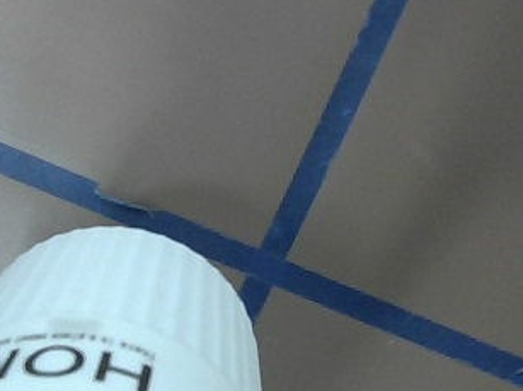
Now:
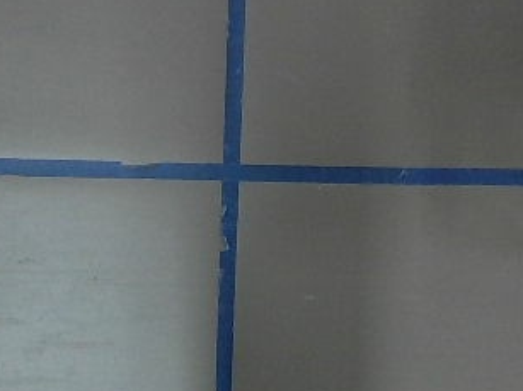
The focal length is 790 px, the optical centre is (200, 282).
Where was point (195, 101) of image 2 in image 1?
[255, 133]
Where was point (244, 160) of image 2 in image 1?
[294, 257]
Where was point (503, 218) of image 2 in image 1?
out of view
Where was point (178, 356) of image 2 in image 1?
out of view
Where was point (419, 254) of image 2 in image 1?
out of view
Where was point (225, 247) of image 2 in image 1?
hidden
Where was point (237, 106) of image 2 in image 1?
[320, 168]
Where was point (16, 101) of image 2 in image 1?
out of view
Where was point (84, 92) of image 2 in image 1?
[78, 47]
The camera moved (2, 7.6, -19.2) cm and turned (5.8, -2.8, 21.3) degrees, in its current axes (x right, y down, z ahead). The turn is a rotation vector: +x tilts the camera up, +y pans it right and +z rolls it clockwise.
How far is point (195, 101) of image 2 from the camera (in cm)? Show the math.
In image 1: (255, 133)
Lens distortion: small
Without the rotation = (255, 133) rotated by (-5.8, 2.8, -21.3) degrees = (249, 196)
Disparity in y = 196 - 101 = 95 px
Pixels from centre = 196 - 282 = -86 px
Depth = (focal length · move down - pixels from centre · move ahead) / disparity = (790 · 7.6 - (-86) · (-19.2)) / 95 = (6004 - 1651.2) / 95 = 4352.8 / 95 = 45.8 cm
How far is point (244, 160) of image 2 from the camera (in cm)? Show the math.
In image 1: (294, 257)
Lens distortion: small
Without the rotation = (294, 257) rotated by (-5.8, 2.8, -21.3) degrees = (332, 296)
Disparity in y = 296 - 160 = 136 px
Pixels from centre = 296 - 282 = 14 px
Depth = (focal length · move down - pixels from centre · move ahead) / disparity = (790 · 7.6 - 14 · (-19.2)) / 136 = (6004 - (-268.8)) / 136 = 6272.8 / 136 = 46.1 cm
